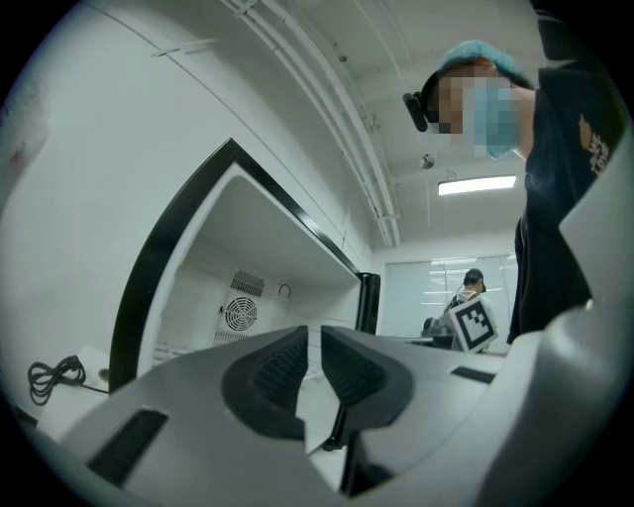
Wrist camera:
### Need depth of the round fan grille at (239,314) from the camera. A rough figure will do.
It's about 0.31 m away.

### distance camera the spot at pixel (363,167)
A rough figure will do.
It's about 1.55 m away.

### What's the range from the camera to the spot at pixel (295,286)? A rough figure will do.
Approximately 0.47 m.

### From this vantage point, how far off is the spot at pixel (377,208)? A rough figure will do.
Close to 2.05 m.

